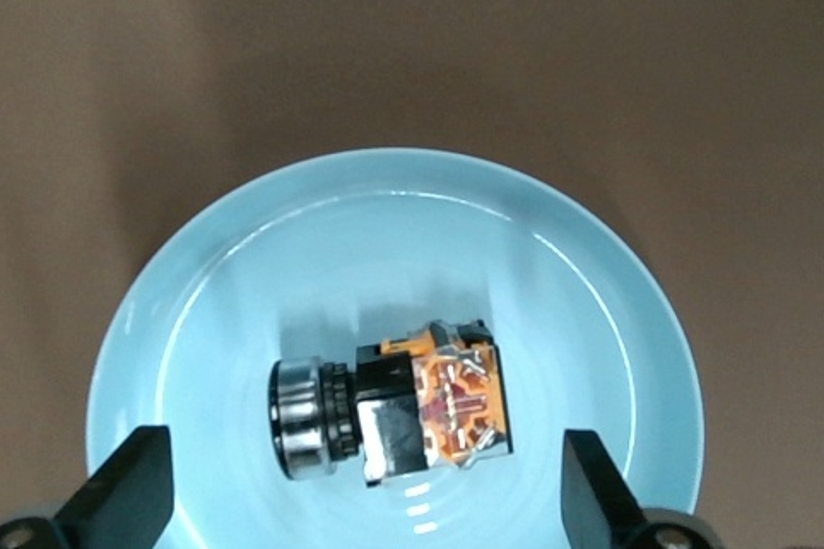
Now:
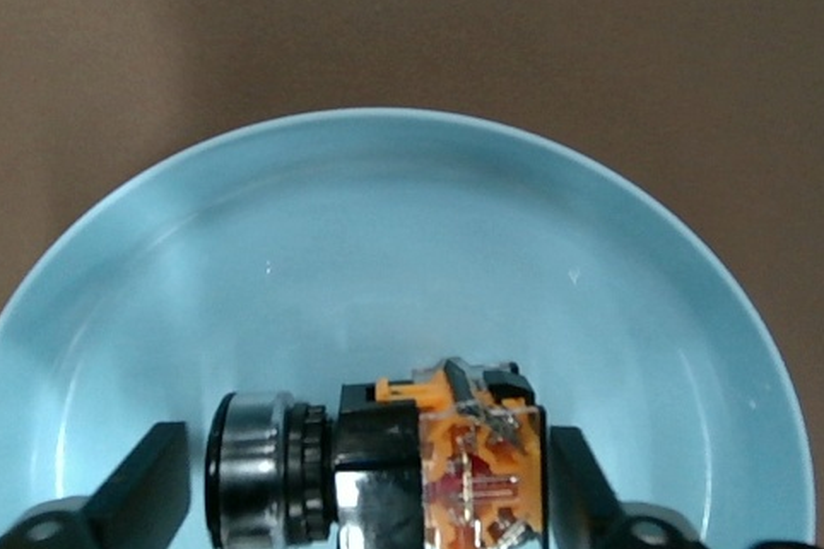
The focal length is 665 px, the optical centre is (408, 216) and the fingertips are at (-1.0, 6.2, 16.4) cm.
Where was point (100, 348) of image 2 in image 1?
[182, 331]
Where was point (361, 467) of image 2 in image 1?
[375, 398]
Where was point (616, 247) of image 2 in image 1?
[550, 233]
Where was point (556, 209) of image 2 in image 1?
[506, 210]
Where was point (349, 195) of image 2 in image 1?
[352, 210]
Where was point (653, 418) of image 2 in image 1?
[589, 355]
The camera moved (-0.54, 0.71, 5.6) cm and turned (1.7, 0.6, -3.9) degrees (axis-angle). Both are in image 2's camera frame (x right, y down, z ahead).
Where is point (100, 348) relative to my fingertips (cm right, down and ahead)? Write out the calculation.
In image 1: (182, 331)
Lens distortion: small
Corrected for the turn = (182, 331) rotated by (-1.7, -0.6, 3.9) degrees = (165, 336)
Parallax in x = 165 − 100 = 65 px
Pixels from centre = 165 − 408 = -243 px
Depth = (focal length × move right − pixels from centre × move ahead) / parallax = (665 × (-0.54) − (-243) × 5.6) / 65 = (-359.1 − (-1360.8)) / 65 = 1001.7 / 65 = 15.4 cm
Right of the camera = (x − centre x) × depth / focal length = (100 − 408) × 15.4 / 665 = -7.1 cm
Down from the camera = (y − centre y) × depth / focal length = (348 − 216) × 15.4 / 665 = 3.1 cm
Offset = (right, down, depth) − fingertips = (-7.1, 3.1, 15.4) − (-1.0, 6.2, 16.4) = (-6.1, -3.1, -1.0) cm
Is that point where the fingertips would close? no
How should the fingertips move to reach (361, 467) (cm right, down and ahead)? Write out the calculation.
In image 1: (375, 398)
Lens distortion: small
Corrected for the turn = (375, 398) rotated by (-1.7, -0.6, 3.9) degrees = (355, 417)
Parallax in y = 417 − 467 = -50 px
Pixels from centre = 417 − 216 = 201 px
Depth = (focal length × move down − pixels from centre × move ahead) / parallax = (665 × 0.71 − 201 × 5.6) / (-50) = (472.15 − 1125.6) / (-50) = -653.45 / (-50) = 13.1 cm
Right of the camera = (x − centre x) × depth / focal length = (361 − 408) × 13.1 / 665 = -0.9 cm
Down from the camera = (y − centre y) × depth / focal length = (467 − 216) × 13.1 / 665 = 4.9 cm
Offset = (right, down, depth) − fingertips = (-0.9, 4.9, 13.1) − (-1.0, 6.2, 16.4) = (0.1, -1.3, -3.3) cm
Is that point where the fingertips would close? maybe
